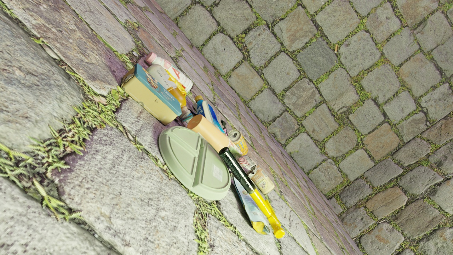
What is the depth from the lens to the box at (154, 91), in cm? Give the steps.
Edges: (127, 73), (175, 118)
True span across the view ≈ 18.0 cm
Apparent span = √((175 − 127)² + (118 − 73)²) = 66 px
Focal length ≈ 320 px
Distance = focal length × true span / apparent span = 320 × 18.0 / 66 = 87.3 cm
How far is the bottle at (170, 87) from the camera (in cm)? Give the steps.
Edges: (154, 64), (192, 117)
True span across the view ≈ 20.4 cm
Apparent span = √((192 − 154)² + (117 − 64)²) = 65 px
Distance = focal length × true span / apparent span = 320 × 20.4 / 65 = 100.4 cm
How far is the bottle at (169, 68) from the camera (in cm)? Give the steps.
Edges: (148, 54), (191, 87)
True span across the view ≈ 20.6 cm
Apparent span = √((191 − 148)² + (87 − 54)²) = 54 px
Distance = focal length × true span / apparent span = 320 × 20.6 / 54 = 122.1 cm
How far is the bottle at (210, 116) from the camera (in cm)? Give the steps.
Edges: (194, 99), (226, 134)
True span across the view ≈ 17.3 cm
Apparent span = √((226 − 194)² + (134 − 99)²) = 47 px
Distance = focal length × true span / apparent span = 320 × 17.3 / 47 = 117.8 cm
